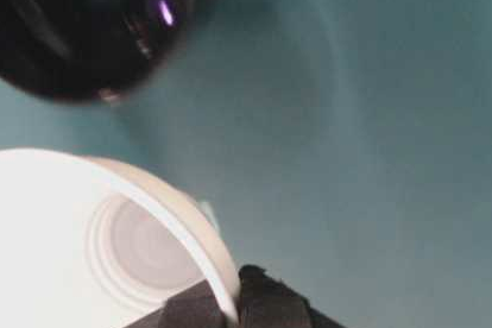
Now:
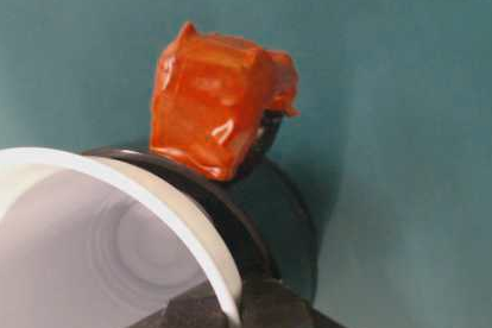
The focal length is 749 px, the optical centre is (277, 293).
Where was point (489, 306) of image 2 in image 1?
[388, 63]
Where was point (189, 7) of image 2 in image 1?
out of view
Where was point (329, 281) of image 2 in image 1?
[255, 51]
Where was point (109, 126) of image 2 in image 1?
out of view
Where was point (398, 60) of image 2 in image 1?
out of view
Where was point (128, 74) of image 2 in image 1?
out of view
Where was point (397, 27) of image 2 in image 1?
out of view
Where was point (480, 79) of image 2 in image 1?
out of view
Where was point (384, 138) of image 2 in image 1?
out of view
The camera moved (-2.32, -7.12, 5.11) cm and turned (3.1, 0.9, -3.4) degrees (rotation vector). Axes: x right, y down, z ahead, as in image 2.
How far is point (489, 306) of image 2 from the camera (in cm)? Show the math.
Same point in image 1: (388, 63)
Lens distortion: small
With the camera's turn undone = (388, 63) rotated by (-3.1, -0.9, 3.4) degrees = (386, 114)
Shift in y = 114 − 306 = -192 px
Pixels from centre = 114 − 293 = -179 px
Depth = (focal length × move down − pixels from centre × move ahead) / shift = (749 × (-7.12) − (-179) × 5.11) / (-192) = (-5332.88 − (-914.69)) / (-192) = -4418.19 / (-192) = 23.0 cm
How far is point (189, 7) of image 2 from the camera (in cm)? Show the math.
Same point in image 1: out of view, so can't triangulate
Estimated depth ≈ 20.2 cm
